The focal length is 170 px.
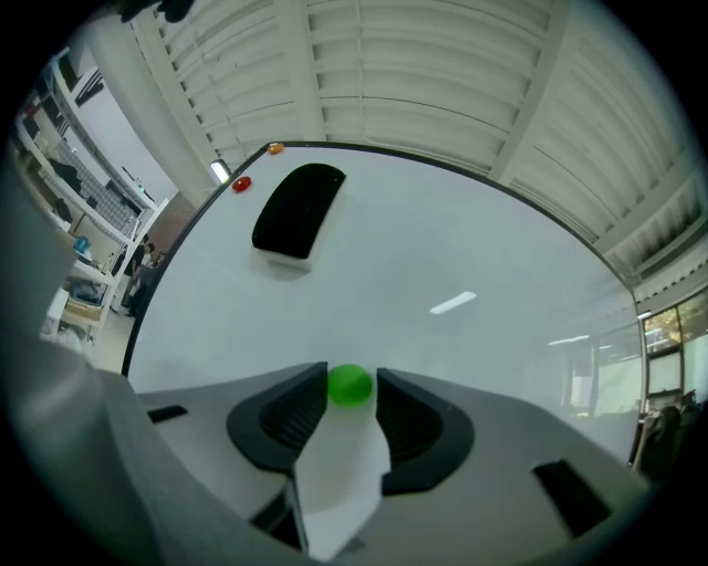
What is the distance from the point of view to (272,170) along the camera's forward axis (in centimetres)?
20.8

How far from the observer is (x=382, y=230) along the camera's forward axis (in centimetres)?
15.4

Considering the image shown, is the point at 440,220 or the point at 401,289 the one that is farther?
the point at 440,220

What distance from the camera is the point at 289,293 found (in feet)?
0.423

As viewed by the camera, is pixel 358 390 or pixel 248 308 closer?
pixel 358 390

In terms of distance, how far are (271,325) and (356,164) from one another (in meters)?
0.225

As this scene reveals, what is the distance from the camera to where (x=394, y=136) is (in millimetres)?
1048

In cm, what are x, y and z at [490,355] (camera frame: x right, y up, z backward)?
(11.1, -6.0, -10.7)

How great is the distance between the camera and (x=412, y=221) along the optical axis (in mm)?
159

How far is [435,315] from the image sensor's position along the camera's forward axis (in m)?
0.121

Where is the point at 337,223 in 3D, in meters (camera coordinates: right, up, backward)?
(-0.016, 0.056, -0.157)

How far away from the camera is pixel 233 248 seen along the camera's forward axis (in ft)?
0.490

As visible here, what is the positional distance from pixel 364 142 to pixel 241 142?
140.8cm

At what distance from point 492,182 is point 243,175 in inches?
15.75

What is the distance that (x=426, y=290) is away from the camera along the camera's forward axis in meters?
0.129

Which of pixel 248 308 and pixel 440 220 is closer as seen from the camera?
pixel 248 308
